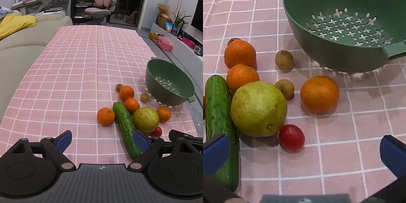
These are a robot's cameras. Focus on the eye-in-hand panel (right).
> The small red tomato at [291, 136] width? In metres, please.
0.029
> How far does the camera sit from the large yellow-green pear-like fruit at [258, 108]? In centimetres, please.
23.0
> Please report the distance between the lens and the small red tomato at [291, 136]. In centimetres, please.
25.1
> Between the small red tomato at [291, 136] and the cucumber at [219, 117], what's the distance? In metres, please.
0.084
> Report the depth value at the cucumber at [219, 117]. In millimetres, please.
250
